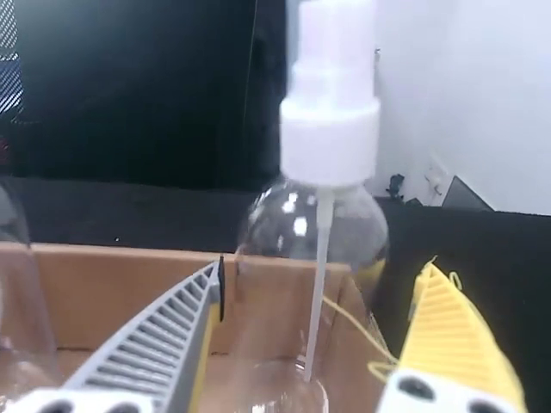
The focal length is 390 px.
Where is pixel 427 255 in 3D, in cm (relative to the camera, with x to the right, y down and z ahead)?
(10.9, 3.6, 26.4)

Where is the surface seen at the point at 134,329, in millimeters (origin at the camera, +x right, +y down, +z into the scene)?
(-31, 30, 93)

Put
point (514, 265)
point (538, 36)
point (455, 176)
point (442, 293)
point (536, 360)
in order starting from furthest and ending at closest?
point (455, 176), point (538, 36), point (514, 265), point (536, 360), point (442, 293)

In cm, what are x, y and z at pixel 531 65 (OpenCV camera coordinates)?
(62.3, -31.7, 91.6)

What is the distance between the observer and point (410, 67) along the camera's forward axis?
1366mm

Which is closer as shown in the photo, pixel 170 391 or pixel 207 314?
pixel 170 391

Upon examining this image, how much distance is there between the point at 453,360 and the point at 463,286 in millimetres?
178

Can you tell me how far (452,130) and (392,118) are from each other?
294mm

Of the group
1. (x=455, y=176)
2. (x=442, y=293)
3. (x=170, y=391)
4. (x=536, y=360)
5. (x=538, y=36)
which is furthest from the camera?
(x=455, y=176)

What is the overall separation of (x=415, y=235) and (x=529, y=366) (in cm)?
11.1

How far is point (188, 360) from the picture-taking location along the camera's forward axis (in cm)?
9.0

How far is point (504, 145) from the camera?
100.8 cm

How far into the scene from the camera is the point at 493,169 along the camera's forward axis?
1.050 meters

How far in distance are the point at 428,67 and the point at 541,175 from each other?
1.875 ft

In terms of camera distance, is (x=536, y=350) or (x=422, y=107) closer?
(x=536, y=350)

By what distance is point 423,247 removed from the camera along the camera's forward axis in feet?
0.891

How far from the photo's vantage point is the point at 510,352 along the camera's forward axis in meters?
0.198

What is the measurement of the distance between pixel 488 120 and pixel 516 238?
908mm

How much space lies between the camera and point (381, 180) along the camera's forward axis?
1.644m

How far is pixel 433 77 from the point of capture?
4.254ft

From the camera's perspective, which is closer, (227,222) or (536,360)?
(536,360)

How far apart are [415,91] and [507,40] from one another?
15.68 inches

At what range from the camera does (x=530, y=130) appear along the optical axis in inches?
36.38
